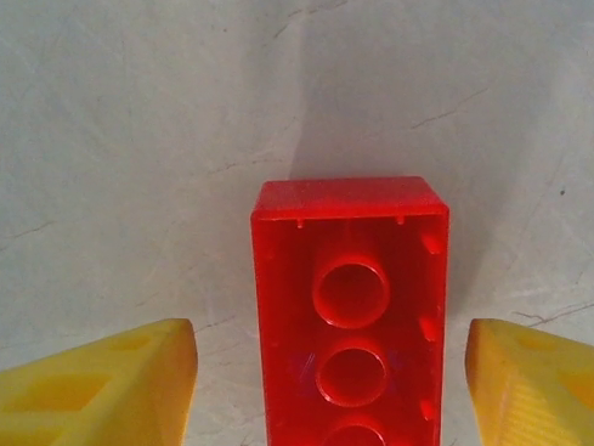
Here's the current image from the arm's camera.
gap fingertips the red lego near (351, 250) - 26 mm
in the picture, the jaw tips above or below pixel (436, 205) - below
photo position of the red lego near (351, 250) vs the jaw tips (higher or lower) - higher
